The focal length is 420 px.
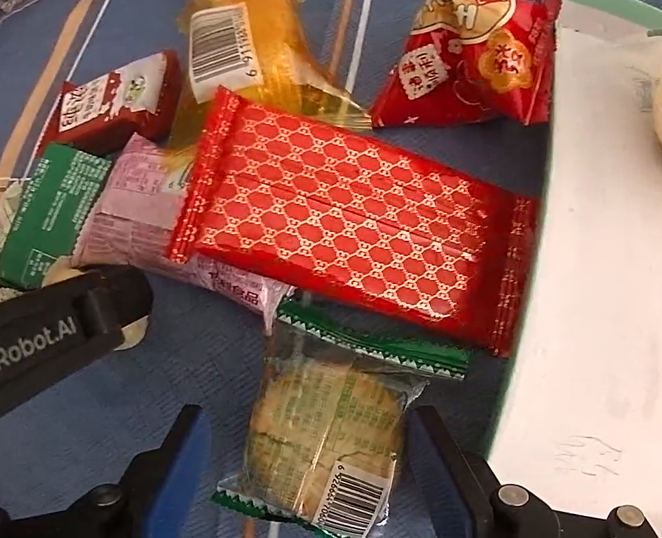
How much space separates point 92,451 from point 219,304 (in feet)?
0.310

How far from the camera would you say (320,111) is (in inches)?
5.79

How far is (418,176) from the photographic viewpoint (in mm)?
135

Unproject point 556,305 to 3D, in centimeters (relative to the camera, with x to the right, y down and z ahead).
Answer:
(7.8, 1.1, 13.1)

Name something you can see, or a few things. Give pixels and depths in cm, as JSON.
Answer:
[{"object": "red patterned pack", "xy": [351, 217], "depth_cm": 12.9}, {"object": "red pouch", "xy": [481, 57], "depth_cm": 11.6}]

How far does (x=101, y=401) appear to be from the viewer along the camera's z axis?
0.162 meters

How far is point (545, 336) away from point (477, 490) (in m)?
0.073

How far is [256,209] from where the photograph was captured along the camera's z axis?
123 millimetres

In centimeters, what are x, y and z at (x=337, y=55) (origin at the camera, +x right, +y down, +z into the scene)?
(0.4, -9.9, 17.9)

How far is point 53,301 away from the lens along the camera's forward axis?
69 millimetres

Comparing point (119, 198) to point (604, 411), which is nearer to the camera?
point (604, 411)

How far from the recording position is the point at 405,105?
150 mm

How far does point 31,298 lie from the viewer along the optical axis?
65 millimetres

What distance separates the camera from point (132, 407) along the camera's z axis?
15.8 centimetres

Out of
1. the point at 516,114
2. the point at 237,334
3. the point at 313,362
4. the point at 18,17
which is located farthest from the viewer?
the point at 18,17

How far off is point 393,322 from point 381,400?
0.030 m

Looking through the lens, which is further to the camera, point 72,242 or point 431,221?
point 72,242

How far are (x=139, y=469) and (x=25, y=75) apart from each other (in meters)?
0.337
